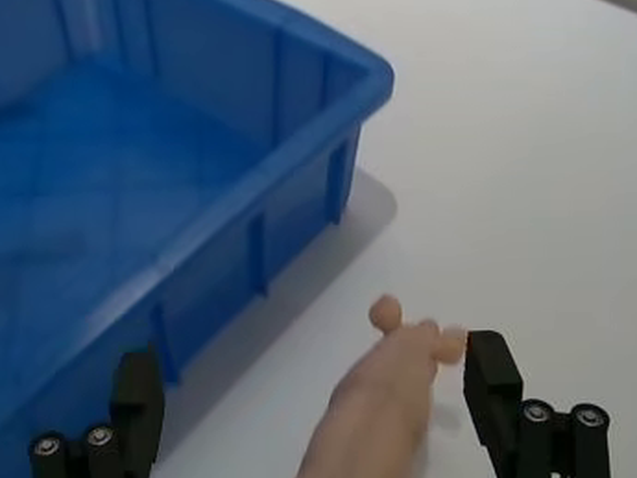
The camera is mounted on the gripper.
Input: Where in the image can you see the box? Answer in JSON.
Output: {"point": [56, 176]}
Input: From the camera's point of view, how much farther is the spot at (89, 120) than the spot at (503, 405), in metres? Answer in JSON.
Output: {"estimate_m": 0.169}
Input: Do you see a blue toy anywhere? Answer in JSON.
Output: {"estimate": false}
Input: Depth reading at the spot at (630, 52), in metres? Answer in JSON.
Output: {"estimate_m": 0.397}
